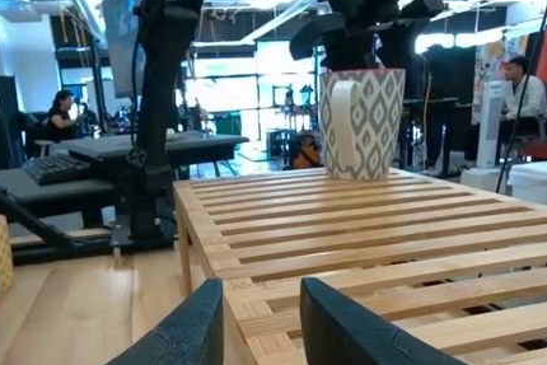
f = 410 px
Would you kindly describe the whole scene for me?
A grey and white mug stands on a slatted wooden rack, with two dark gripper fingers at the bottom of the view and black robotic equipment nearby. Behind it is a bright, busy workspace with large windows and overhead lights. A person is seated on each side of the background.
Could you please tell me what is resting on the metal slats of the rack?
The rack's slats actually look wooden rather than metal, and a patterned mug is resting on them.
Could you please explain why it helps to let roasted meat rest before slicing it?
Resting helps the meat hold on to more of its juices when it is sliced.
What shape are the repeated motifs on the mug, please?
Diamond-like shapes
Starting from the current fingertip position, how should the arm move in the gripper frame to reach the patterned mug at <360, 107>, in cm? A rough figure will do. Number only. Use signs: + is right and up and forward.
[+12, +2, +33]
